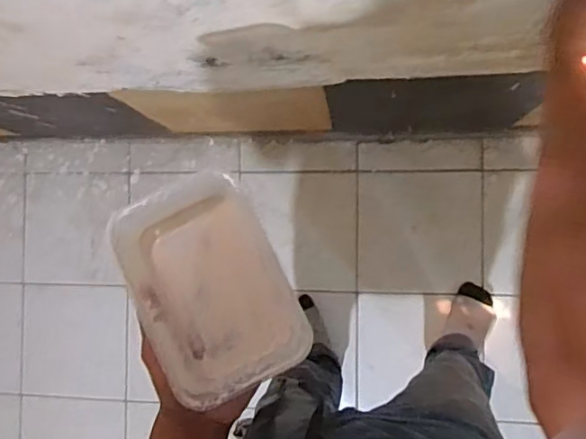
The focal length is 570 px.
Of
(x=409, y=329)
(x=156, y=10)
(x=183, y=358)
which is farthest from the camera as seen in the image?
(x=409, y=329)

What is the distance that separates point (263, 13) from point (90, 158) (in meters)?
0.971

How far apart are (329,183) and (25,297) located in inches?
33.97

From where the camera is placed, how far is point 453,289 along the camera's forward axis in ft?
4.523

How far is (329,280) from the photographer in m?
1.432

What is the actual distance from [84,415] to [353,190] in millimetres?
934

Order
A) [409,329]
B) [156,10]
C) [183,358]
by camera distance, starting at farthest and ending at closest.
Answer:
1. [409,329]
2. [156,10]
3. [183,358]

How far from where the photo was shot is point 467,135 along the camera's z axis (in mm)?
1378

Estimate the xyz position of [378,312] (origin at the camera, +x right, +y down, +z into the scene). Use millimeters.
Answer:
(212, 232, 1421)

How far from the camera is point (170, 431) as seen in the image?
47.5cm

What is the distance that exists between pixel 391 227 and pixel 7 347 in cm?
105.8

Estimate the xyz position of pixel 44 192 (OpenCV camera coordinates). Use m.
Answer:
(-0.664, -0.071, 1.502)

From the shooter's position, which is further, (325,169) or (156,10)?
(325,169)

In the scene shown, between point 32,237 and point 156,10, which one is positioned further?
point 32,237

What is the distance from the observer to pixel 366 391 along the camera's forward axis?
1.401 meters

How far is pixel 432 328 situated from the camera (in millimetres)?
1386

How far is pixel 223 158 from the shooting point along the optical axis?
147.0cm

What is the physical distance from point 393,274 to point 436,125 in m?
0.379

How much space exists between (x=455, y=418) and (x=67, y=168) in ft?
3.931

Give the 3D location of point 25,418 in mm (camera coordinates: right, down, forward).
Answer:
(-710, 530, 1492)

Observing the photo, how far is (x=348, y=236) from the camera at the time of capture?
143.2cm

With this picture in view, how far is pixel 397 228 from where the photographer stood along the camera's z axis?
1.420m

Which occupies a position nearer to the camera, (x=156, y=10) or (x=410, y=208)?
(x=156, y=10)
